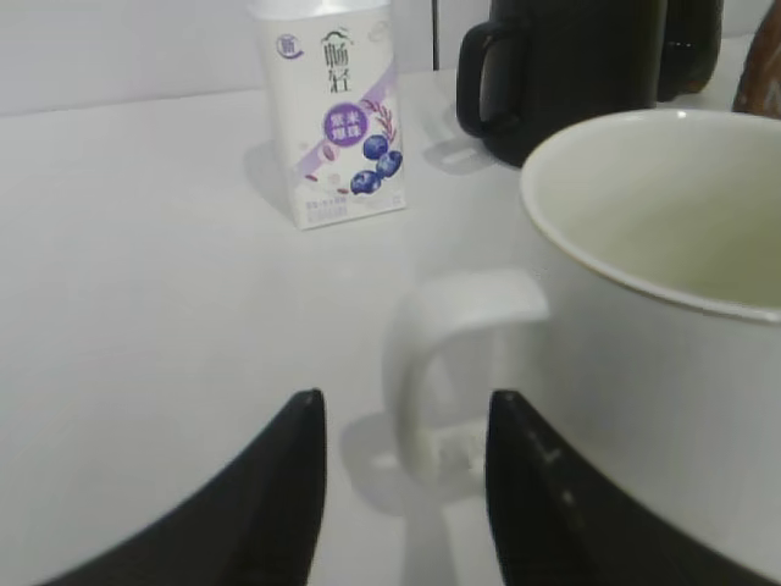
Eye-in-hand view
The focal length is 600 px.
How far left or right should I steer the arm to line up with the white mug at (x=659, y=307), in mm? 43 millimetres to the right
